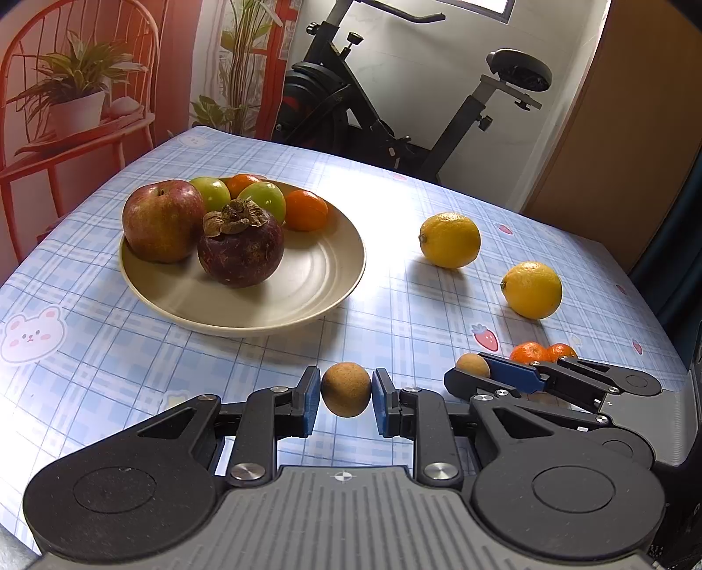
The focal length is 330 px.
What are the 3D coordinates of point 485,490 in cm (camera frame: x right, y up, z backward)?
(2.8, -3.8, -5.2)

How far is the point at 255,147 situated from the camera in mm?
439

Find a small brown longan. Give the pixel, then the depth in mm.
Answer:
(345,388), 137 mm

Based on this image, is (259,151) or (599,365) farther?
(259,151)

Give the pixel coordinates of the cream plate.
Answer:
(263, 325)

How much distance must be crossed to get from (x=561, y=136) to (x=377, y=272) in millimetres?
566

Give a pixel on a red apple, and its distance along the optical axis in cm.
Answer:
(162, 222), 19.0 cm

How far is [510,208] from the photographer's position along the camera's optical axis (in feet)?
3.365

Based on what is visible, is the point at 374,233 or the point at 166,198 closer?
the point at 166,198

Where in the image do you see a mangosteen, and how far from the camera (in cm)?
(240, 248), 19.3 cm

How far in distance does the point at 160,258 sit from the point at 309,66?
1073mm

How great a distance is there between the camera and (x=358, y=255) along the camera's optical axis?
0.840ft

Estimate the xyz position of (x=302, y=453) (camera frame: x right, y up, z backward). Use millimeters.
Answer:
(-23, -83, -159)

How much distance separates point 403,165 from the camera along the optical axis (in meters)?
1.012

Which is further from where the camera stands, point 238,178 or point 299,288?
point 238,178

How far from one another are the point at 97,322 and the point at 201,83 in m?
0.805

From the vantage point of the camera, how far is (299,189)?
0.998 ft

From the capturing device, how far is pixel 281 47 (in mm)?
813

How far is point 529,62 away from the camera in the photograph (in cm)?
58.0

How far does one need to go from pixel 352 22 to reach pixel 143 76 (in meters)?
0.938

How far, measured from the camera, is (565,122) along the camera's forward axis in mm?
497
